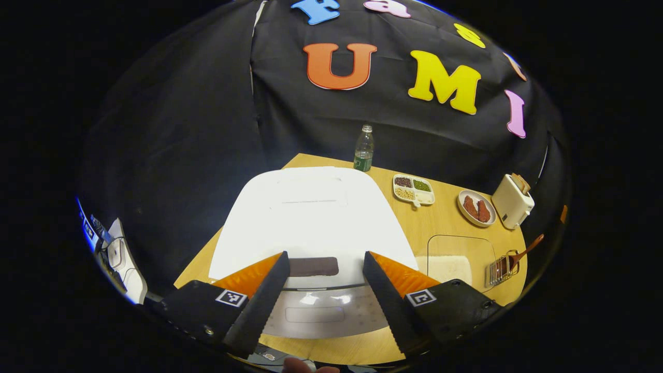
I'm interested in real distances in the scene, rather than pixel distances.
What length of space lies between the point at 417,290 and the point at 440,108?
730mm

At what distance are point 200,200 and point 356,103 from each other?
828 millimetres

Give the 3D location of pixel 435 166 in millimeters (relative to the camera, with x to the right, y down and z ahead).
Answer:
(481, -114, 646)

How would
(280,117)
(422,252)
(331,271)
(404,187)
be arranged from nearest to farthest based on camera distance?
(331,271) < (422,252) < (404,187) < (280,117)

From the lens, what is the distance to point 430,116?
0.53m

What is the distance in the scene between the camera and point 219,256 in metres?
0.15

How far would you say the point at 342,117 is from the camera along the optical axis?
63.5 centimetres

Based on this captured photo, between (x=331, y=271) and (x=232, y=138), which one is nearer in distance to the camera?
(x=331, y=271)

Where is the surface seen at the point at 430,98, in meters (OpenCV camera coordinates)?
(0.406, -0.412, 0.486)

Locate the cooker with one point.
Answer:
(311, 217)

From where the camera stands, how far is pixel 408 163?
67.6 cm

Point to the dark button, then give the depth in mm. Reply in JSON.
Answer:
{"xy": [313, 267], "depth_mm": 151}

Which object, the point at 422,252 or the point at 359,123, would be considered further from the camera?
the point at 359,123

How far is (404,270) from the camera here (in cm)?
11.1

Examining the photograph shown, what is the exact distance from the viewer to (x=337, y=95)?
0.59 m

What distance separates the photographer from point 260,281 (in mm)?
97

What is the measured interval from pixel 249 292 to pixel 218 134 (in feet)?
2.35

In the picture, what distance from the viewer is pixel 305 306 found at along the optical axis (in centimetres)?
11.6

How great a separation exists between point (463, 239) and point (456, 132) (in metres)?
0.52
